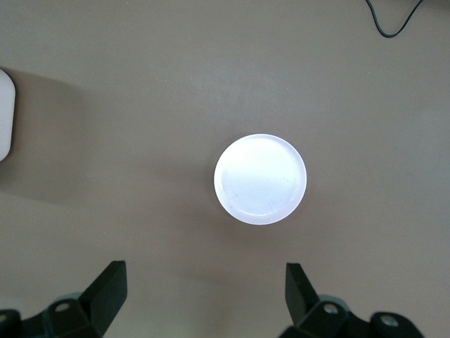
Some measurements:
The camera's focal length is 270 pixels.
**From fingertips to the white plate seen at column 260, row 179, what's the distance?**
0.405 metres

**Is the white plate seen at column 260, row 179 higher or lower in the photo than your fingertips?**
higher

